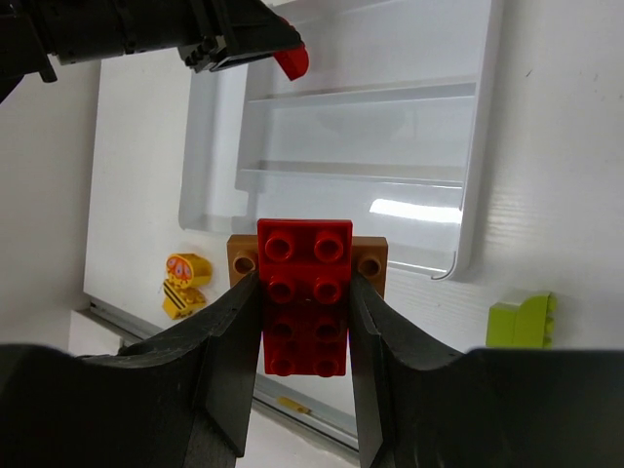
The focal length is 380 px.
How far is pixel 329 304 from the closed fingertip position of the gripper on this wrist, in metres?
0.02

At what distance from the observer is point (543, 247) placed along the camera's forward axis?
300 millimetres

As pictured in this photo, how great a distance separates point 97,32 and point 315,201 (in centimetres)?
24.4

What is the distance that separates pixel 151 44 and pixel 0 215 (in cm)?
55.3

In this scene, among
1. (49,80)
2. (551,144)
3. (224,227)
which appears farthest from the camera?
(224,227)

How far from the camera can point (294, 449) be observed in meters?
0.43

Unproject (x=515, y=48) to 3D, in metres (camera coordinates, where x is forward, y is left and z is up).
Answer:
(0.314, -0.161, 0.152)

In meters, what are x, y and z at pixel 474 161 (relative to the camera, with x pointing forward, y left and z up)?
(0.312, -0.126, 0.057)

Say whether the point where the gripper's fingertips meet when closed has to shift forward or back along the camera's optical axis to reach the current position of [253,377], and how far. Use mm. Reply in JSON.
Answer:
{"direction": "back", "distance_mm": 27}

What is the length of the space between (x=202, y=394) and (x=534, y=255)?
0.30 metres

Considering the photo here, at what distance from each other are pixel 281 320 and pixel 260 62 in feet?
1.33

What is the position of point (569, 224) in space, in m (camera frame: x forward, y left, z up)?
(0.290, -0.191, 0.005)

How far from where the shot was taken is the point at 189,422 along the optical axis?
0.218 feet

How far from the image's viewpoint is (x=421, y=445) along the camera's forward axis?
0.168 feet

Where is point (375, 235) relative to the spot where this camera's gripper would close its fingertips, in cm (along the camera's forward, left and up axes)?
(23.2, -6.1, 1.5)

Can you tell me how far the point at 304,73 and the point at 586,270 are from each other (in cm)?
32.1

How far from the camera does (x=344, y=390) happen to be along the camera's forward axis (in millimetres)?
404

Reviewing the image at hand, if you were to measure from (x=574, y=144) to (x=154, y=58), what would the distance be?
24.13 inches

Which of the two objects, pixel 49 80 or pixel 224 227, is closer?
pixel 49 80

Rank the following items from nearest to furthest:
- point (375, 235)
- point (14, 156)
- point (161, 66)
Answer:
1. point (375, 235)
2. point (161, 66)
3. point (14, 156)

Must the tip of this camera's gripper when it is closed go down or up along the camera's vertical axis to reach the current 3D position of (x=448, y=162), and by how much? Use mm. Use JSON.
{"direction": "up", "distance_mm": 81}

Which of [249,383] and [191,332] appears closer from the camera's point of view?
[191,332]

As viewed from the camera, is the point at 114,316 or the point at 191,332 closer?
the point at 191,332

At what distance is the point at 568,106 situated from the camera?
0.957 ft

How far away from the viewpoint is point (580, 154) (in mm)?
287

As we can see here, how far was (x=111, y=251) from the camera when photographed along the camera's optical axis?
69.1cm

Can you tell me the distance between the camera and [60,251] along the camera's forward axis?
0.73m
